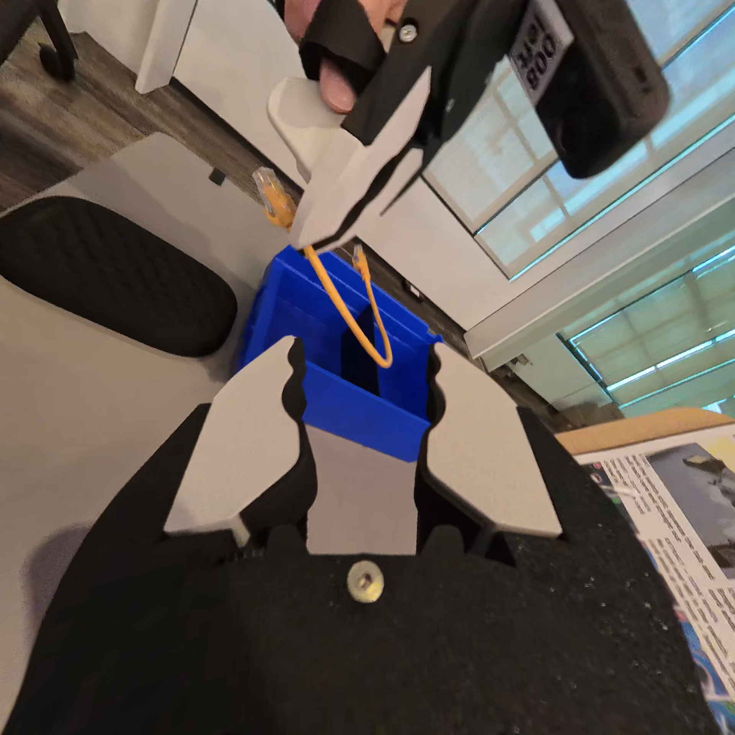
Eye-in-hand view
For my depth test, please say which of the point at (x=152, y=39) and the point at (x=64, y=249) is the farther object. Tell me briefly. Probably the point at (x=152, y=39).
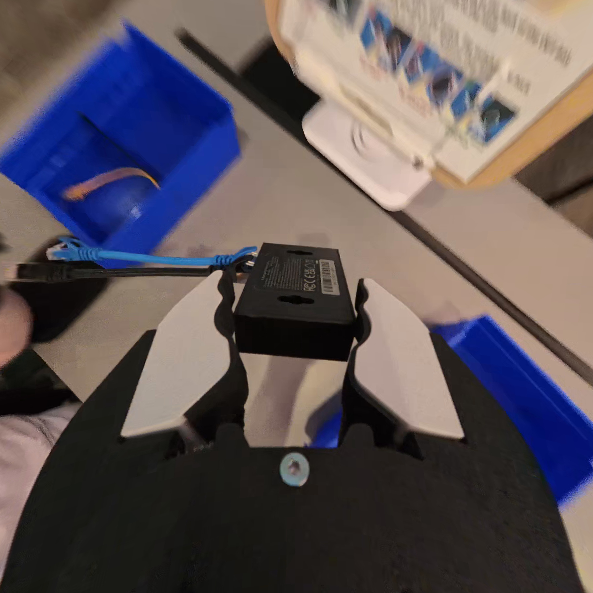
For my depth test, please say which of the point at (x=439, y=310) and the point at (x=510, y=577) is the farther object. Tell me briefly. Probably the point at (x=439, y=310).
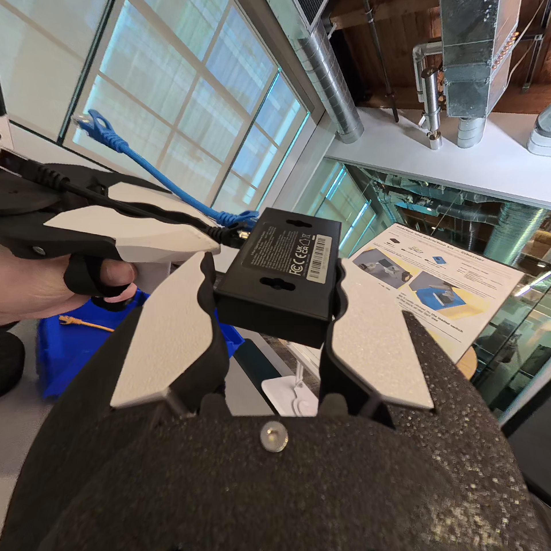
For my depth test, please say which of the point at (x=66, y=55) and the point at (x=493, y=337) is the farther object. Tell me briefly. Probably the point at (x=493, y=337).
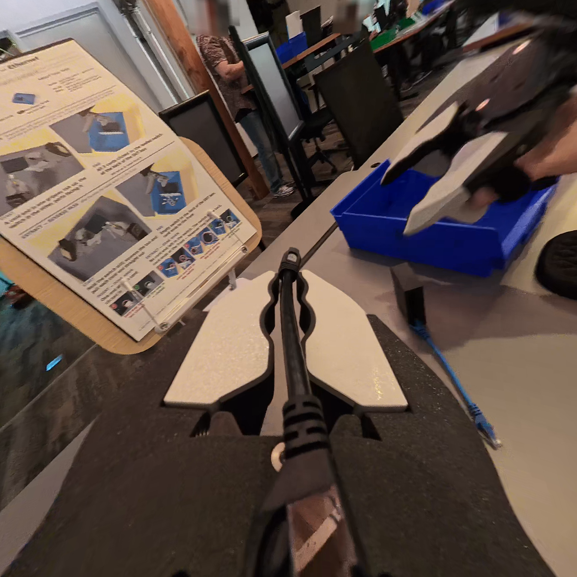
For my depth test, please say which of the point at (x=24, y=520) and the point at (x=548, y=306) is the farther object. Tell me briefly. Probably the point at (x=24, y=520).
